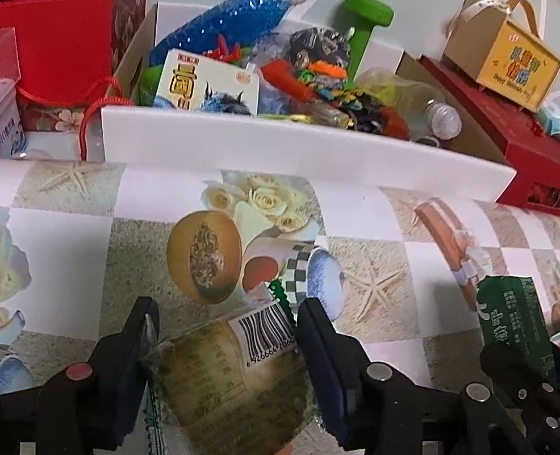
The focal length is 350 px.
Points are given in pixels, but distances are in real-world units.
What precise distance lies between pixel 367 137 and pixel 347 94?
0.555 ft

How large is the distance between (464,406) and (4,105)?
0.382 meters

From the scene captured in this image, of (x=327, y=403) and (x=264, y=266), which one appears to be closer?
(x=327, y=403)

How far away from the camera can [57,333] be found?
0.138m

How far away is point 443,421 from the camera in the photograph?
0.221 ft

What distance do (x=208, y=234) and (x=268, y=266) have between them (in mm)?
37

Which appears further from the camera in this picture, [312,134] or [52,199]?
[312,134]

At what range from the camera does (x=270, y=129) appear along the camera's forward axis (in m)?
0.239

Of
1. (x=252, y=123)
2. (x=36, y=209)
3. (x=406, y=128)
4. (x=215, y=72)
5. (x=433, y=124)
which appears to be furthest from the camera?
(x=406, y=128)

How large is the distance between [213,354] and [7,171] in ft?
0.578

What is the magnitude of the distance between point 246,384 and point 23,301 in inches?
4.95

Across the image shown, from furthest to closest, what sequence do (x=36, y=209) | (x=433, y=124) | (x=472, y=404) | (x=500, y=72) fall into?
(x=500, y=72), (x=433, y=124), (x=36, y=209), (x=472, y=404)

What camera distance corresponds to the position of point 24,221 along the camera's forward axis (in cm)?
15.2

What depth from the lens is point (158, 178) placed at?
19.9 centimetres

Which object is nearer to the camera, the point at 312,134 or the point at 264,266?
the point at 264,266

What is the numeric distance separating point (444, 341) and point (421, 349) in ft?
0.075

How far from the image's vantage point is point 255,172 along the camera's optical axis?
9.97 inches

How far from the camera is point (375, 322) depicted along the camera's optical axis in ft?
0.643

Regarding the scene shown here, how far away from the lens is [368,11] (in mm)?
411

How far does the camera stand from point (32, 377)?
12.1 centimetres

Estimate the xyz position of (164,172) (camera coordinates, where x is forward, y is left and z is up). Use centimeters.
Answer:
(20.5, 7.1, 3.4)

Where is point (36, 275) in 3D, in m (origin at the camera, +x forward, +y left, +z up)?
(0.145, 0.122, -0.026)

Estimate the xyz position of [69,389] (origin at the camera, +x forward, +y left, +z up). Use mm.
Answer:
(62, 46, -37)
